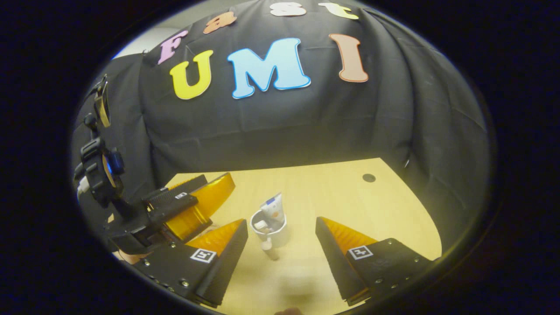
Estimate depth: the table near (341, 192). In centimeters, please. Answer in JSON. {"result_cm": 41.1}
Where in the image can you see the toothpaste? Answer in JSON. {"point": [273, 208]}
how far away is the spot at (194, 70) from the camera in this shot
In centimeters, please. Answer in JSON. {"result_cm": 51.5}
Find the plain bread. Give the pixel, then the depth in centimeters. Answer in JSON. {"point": null, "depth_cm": null}
